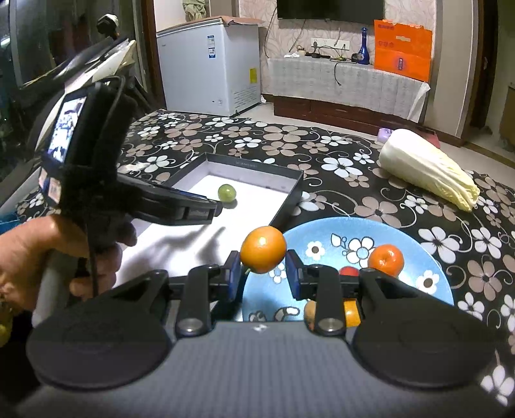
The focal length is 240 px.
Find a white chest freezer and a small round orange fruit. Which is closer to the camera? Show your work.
White chest freezer: at (210, 60), depth ~ 167.6 cm
Small round orange fruit: at (263, 249), depth ~ 13.5 cm
Compare the depths: 13.5 < 167.6
Closer to the camera: small round orange fruit
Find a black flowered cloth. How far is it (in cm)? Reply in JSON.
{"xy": [346, 182], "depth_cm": 38.5}
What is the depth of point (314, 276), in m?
0.098
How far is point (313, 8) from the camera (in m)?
1.539
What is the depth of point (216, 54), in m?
1.619
